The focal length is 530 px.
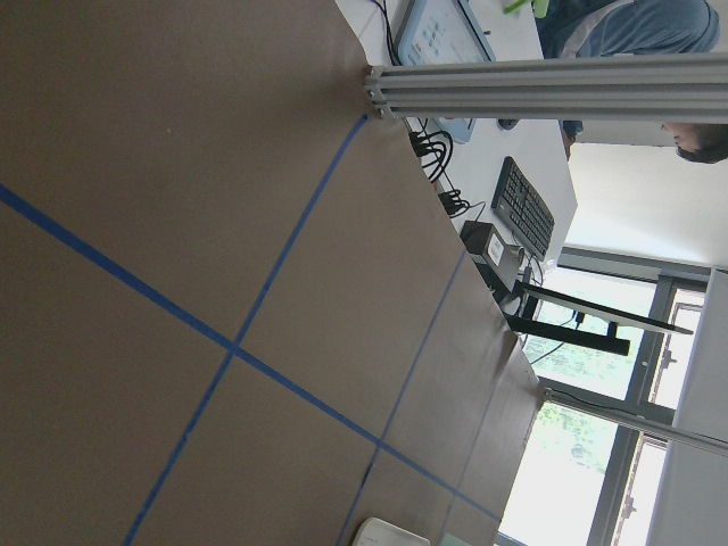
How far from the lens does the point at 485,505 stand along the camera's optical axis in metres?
1.36

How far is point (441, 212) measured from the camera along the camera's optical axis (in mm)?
918

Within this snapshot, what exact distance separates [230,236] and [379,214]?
10.55 inches

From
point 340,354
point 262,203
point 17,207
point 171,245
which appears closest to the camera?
point 17,207

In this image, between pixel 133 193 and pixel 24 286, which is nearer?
pixel 24 286

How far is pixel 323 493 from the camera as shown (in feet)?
2.61

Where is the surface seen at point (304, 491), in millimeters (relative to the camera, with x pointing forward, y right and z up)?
(758, -86, -311)

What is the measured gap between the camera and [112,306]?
19.00 inches

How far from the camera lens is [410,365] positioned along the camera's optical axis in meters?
0.93

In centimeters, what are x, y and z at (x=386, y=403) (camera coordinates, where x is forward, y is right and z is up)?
(89.0, 3.7, -21.6)

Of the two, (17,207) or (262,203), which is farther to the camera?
(262,203)

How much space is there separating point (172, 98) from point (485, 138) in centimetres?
86.8

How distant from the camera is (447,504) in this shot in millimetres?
1171

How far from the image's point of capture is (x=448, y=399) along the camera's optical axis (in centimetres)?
107.3

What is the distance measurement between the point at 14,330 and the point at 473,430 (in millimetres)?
1003

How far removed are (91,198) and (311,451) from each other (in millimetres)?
465

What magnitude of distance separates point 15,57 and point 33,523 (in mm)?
389

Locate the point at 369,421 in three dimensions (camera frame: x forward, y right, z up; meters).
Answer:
(0.856, 0.008, -0.237)

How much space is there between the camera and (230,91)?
1.766 feet

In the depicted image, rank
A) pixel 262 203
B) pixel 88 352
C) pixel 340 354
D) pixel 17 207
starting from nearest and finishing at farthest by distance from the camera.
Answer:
pixel 17 207
pixel 88 352
pixel 262 203
pixel 340 354

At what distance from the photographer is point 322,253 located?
695mm

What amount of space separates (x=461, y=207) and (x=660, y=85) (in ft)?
2.06

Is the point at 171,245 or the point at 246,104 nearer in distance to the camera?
the point at 171,245
